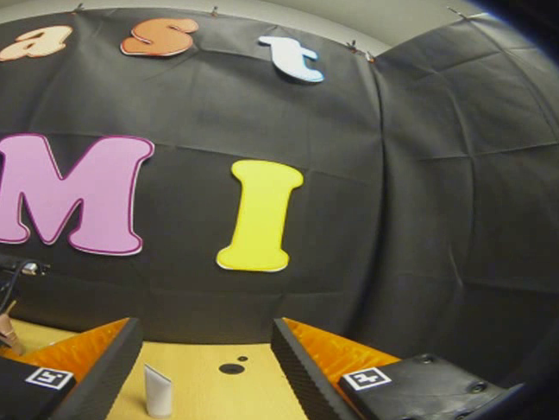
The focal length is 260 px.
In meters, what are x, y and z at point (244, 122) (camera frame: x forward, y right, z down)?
(0.555, -0.067, -0.224)

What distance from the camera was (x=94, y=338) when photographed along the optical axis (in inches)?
3.39

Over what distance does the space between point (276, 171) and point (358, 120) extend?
1.150ft

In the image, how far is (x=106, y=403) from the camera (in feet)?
0.180

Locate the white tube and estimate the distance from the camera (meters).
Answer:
(158, 391), 0.238 meters

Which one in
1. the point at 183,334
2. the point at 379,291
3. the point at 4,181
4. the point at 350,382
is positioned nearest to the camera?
the point at 350,382

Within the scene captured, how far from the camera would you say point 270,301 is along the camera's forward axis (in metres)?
0.616

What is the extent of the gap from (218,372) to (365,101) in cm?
93.4

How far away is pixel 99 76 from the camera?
405 mm

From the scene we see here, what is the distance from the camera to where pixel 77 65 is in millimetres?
372

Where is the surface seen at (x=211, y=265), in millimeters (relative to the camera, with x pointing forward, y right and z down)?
(541, -144, 136)

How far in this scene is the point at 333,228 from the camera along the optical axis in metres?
0.671

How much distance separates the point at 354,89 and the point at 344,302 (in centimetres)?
73.8

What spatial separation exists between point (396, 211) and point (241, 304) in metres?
0.533

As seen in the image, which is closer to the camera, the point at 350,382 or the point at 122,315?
the point at 350,382

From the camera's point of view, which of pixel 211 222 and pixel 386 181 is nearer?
pixel 211 222

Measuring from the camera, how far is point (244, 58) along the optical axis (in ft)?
1.822

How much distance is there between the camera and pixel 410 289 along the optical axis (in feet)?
2.200
